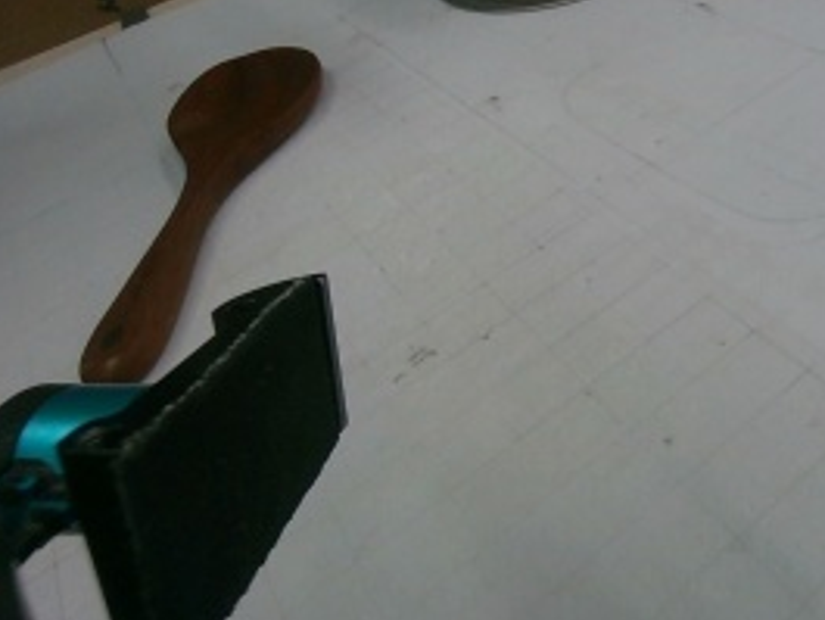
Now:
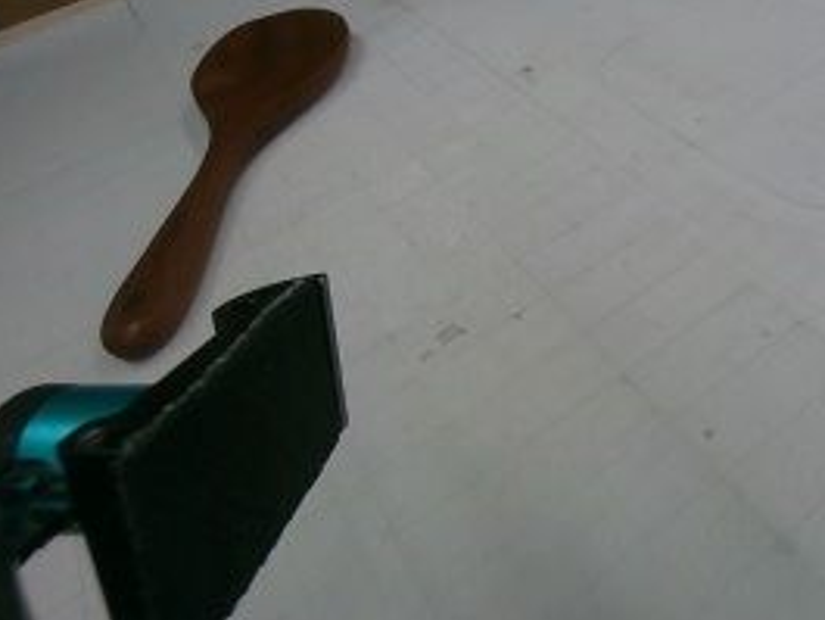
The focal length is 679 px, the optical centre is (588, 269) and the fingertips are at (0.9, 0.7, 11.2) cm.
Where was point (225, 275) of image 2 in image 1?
[201, 309]
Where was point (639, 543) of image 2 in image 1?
[603, 548]
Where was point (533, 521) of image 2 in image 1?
[502, 532]
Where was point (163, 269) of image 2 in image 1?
[141, 304]
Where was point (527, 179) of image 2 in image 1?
[494, 204]
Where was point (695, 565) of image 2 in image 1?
[656, 566]
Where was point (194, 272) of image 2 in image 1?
[172, 307]
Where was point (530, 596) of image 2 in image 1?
[499, 603]
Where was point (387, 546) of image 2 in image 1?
[361, 563]
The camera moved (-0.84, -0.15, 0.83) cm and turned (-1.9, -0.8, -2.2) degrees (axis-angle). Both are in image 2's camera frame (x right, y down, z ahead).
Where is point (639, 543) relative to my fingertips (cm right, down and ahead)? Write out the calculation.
In image 1: (603, 548)
Lens distortion: small
With the camera's turn undone = (603, 548) rotated by (1.9, 0.8, 2.2) degrees = (602, 523)
Shift in x = 602 - 639 = -37 px
Pixels from centre = 602 - 588 = 14 px
Depth = (focal length * move right - pixels from centre * move ahead) / shift = (679 * (-0.84) - 14 * 0.83) / (-37) = (-570.36 - 11.62) / (-37) = -581.98 / (-37) = 15.7 cm
Right of the camera = (x - centre x) * depth / focal length = (639 - 588) * 15.7 / 679 = 1.2 cm
Down from the camera = (y - centre y) * depth / focal length = (543 - 269) * 15.7 / 679 = 6.3 cm
Offset = (right, down, depth) - fingertips = (1.2, 6.3, 15.7) - (0.9, 0.7, 11.2) = (0.3, 5.6, 4.5) cm
If I closed now, would that point be between the fingertips? no
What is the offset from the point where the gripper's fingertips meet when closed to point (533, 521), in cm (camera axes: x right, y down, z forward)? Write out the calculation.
In image 1: (502, 532)
Lens distortion: small
With the camera's turn undone = (502, 532) rotated by (1.9, 0.8, 2.2) degrees = (503, 503)
Shift in x = 503 - 533 = -30 px
Pixels from centre = 503 - 588 = -85 px
Depth = (focal length * move right - pixels from centre * move ahead) / shift = (679 * (-0.84) - (-85) * 0.83) / (-30) = (-570.36 - (-70.55)) / (-30) = -499.81 / (-30) = 16.7 cm
Right of the camera = (x - centre x) * depth / focal length = (533 - 588) * 16.7 / 679 = -1.4 cm
Down from the camera = (y - centre y) * depth / focal length = (521 - 269) * 16.7 / 679 = 6.2 cm
Offset = (right, down, depth) - fingertips = (-1.4, 6.2, 16.7) - (0.9, 0.7, 11.2) = (-2.3, 5.5, 5.5) cm
If I closed now, would that point be between the fingertips? no
